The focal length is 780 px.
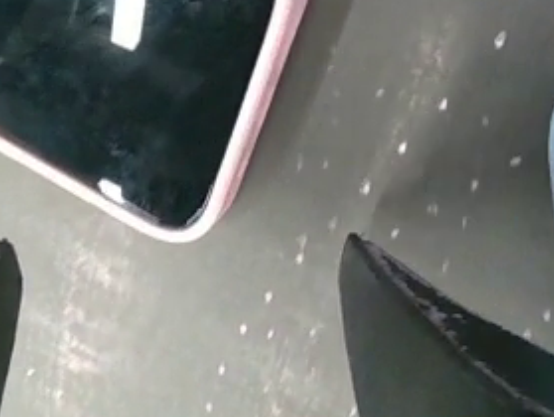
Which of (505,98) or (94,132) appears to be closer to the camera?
(505,98)

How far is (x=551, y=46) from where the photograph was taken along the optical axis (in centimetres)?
13.2

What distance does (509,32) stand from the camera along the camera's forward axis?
5.23 inches

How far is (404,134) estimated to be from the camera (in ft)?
0.488

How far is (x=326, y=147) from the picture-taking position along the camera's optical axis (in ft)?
0.513

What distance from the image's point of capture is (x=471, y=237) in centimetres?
15.3

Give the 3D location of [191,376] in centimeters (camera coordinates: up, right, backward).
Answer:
(-4.3, -2.2, -20.2)

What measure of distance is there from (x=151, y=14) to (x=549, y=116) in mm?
74

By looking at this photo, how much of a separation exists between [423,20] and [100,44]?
2.49 inches

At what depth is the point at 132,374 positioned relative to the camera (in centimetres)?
21.1

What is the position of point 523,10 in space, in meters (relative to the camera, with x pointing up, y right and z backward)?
(0.033, 0.040, -0.130)

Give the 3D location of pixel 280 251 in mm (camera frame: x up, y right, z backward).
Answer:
(-9, 0, -172)

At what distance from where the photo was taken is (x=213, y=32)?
0.142m

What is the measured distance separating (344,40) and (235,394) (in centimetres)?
9.7

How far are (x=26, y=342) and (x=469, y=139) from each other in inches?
5.63

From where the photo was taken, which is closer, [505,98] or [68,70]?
[505,98]

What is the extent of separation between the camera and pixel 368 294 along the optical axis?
0.129 m

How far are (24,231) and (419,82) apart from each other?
0.114 m

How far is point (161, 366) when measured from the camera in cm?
20.5

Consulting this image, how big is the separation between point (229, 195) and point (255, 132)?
0.63 inches
